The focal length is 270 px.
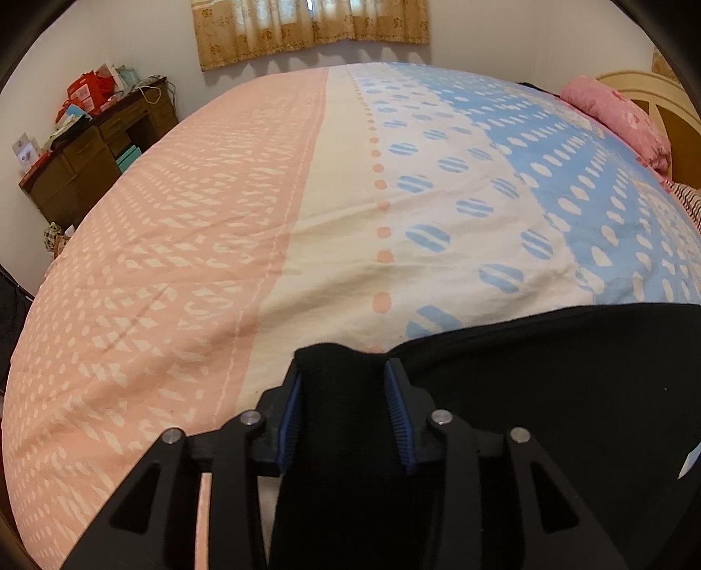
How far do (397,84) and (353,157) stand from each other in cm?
42.3

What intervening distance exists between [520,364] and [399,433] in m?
0.08

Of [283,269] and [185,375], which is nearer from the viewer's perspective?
[185,375]

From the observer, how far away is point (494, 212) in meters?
0.18

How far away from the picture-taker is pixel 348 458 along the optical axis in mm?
91

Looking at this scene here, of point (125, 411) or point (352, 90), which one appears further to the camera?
point (352, 90)

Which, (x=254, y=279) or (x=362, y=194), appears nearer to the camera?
(x=254, y=279)

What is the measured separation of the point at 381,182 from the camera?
20.6 cm

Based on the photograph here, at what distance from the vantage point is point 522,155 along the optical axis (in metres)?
0.24

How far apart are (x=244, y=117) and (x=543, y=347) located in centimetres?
52.1

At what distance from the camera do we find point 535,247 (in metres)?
0.16

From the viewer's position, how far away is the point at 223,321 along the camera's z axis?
0.14m

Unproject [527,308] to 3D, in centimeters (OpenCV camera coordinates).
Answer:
(11.0, 0.5, 13.2)

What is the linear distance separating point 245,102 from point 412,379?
663 mm

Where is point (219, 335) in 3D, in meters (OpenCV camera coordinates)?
(-0.066, 0.019, 0.134)

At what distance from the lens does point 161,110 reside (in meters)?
1.20

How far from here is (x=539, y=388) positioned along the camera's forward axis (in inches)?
3.98

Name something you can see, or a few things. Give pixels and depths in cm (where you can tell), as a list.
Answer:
- cluttered brown desk [88,153]
- pink pillow [614,114]
- patterned bed cover [218,262]: 16.6 cm
